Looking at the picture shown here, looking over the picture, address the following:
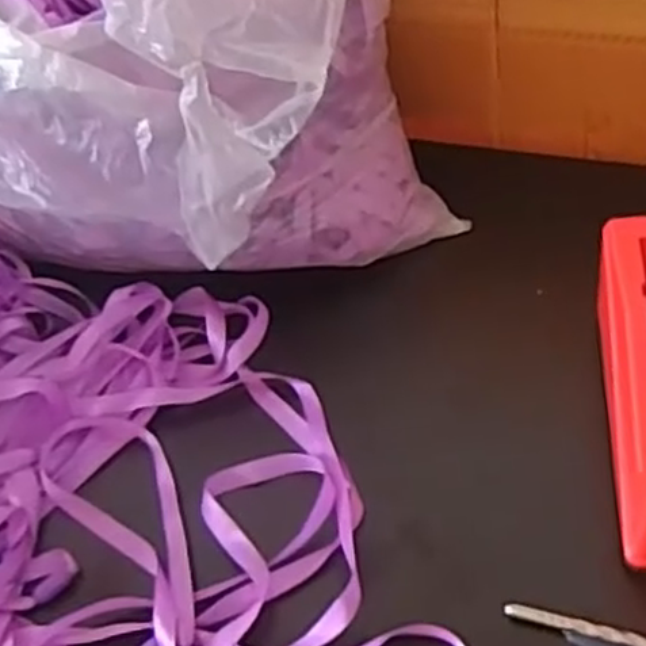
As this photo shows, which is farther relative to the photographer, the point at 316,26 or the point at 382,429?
the point at 382,429

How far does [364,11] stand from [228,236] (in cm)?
14.9

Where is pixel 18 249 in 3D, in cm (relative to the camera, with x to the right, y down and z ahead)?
(-17.5, -4.3, 56.5)

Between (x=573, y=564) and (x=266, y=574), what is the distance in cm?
13.1

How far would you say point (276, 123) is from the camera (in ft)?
1.405

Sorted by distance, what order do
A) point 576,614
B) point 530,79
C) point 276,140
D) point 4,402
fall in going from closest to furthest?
point 576,614 < point 276,140 < point 4,402 < point 530,79

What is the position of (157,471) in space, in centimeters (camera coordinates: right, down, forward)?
(-7.8, 7.1, 46.7)

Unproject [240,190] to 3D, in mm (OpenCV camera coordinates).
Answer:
(-36, -59, 424)

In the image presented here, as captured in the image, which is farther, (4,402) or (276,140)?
(4,402)

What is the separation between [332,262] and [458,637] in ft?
0.710

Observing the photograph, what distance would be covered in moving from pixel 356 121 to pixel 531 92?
0.448 feet

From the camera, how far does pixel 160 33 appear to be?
391mm

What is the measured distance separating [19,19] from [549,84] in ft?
1.009

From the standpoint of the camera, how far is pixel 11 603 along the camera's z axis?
16.91 inches

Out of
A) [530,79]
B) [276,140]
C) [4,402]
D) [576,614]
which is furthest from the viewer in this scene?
[530,79]

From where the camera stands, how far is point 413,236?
53.8 centimetres

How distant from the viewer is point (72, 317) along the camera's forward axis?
0.543 metres

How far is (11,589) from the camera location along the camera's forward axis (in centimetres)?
43.3

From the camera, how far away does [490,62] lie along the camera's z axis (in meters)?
0.578

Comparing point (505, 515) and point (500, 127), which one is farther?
point (500, 127)

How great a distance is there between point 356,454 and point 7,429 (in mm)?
175

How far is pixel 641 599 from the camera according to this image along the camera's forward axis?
0.386 metres

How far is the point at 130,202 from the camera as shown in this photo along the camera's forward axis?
0.446 m
